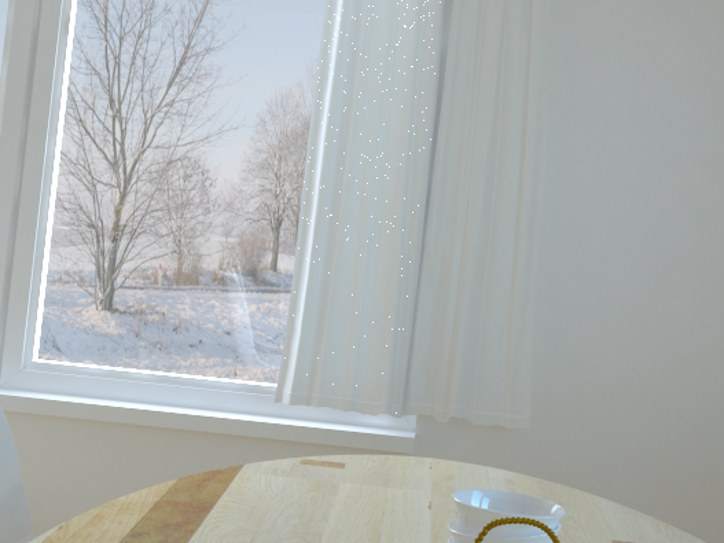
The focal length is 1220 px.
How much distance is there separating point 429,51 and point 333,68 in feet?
1.00

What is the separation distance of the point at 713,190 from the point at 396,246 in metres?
1.02

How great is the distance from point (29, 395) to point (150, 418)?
401 mm

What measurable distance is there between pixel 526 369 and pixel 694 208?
0.73 meters

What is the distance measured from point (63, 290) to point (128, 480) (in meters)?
0.64

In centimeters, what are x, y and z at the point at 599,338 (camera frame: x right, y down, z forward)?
(75, 21, 384)

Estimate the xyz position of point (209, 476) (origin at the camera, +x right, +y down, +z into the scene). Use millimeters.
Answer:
(-282, 377, 2318)

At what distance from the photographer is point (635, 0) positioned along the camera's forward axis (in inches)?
149

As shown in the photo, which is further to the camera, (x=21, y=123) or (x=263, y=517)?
(x=21, y=123)

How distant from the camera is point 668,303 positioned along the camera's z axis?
12.5ft

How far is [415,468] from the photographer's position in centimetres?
255

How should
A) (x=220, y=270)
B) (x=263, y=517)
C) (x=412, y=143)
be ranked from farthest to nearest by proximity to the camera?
(x=220, y=270)
(x=412, y=143)
(x=263, y=517)

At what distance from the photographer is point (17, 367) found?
401 centimetres

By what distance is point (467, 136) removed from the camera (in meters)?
3.75

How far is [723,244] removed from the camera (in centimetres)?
380

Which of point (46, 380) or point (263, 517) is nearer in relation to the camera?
point (263, 517)

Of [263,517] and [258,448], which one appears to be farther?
[258,448]

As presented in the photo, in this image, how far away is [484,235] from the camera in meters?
3.76

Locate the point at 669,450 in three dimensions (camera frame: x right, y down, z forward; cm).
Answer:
(96, 55, 384)

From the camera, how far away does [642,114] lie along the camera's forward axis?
12.4ft

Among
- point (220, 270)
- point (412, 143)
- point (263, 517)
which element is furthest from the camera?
point (220, 270)

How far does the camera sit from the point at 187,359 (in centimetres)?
401

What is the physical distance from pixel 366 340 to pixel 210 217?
67 centimetres
